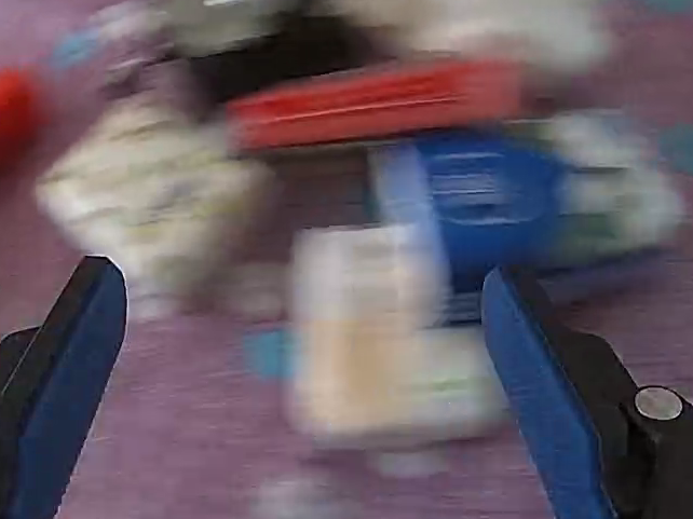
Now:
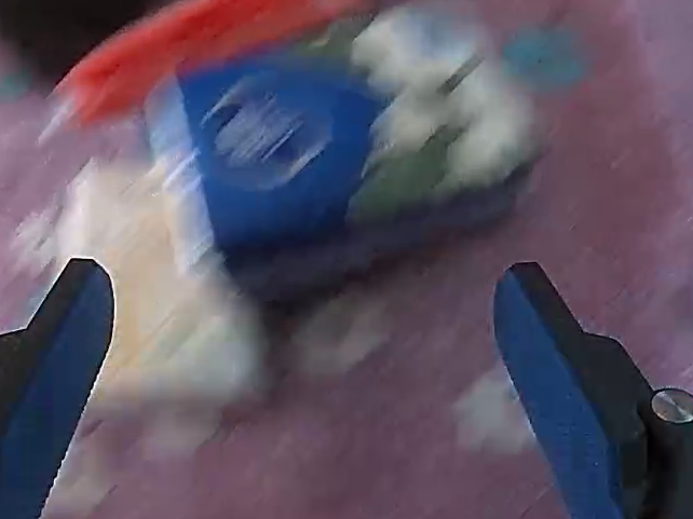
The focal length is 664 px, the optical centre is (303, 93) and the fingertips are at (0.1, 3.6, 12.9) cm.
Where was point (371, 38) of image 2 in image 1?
[560, 123]
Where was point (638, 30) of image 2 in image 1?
out of view
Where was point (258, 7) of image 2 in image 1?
[457, 85]
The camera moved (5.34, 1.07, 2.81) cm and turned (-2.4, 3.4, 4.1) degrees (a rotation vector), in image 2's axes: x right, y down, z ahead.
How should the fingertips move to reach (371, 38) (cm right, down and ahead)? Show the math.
In image 1: (560, 123)
Lens distortion: too large to triangulate
Depth ≈ 15.2 cm
Right of the camera = (x - centre x) * depth / focal length = (371 - 303) * 15.2 / 664 = 1.6 cm
Down from the camera = (y - centre y) * depth / focal length = (38 - 93) * 15.2 / 664 = -1.3 cm
Offset = (right, down, depth) - fingertips = (1.6, -1.3, 15.2) - (0.1, 3.6, 12.9) = (1.5, -4.9, 2.3) cm
Between the fingers? no
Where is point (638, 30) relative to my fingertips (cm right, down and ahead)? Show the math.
In image 1: out of view, so can't triangulate
Depth ≈ 16.4 cm
Right of the camera ≈ 9.1 cm
Down from the camera ≈ -1.7 cm
Offset = (right, down, depth) - fingertips = (9.1, -1.7, 16.4) - (0.1, 3.6, 12.9) = (9.0, -5.3, 3.5) cm
Between the fingers? no
